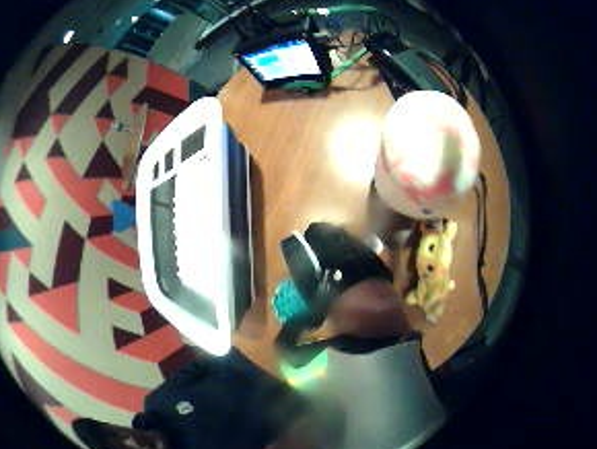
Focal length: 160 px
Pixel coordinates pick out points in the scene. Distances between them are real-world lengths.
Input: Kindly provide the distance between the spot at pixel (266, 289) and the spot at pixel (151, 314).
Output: 160.9 centimeters.
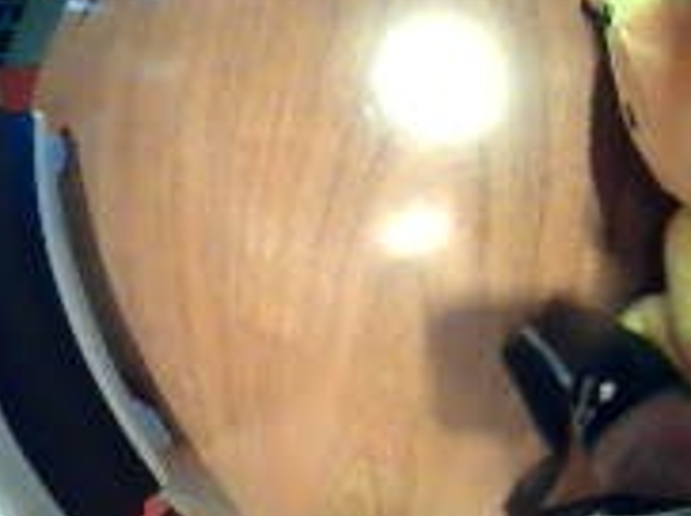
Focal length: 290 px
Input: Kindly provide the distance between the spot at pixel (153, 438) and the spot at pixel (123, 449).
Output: 2.7 centimeters.
